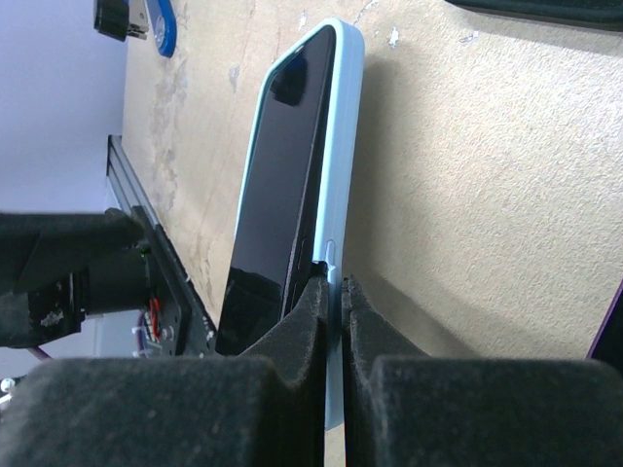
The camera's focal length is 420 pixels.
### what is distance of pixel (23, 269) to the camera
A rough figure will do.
0.17 meters

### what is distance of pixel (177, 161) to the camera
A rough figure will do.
0.40 meters

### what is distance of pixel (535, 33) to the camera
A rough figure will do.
0.12 meters

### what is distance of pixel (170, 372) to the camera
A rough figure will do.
0.03 meters

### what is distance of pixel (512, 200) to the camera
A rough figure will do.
0.12 meters

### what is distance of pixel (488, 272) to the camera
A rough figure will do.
0.13 meters

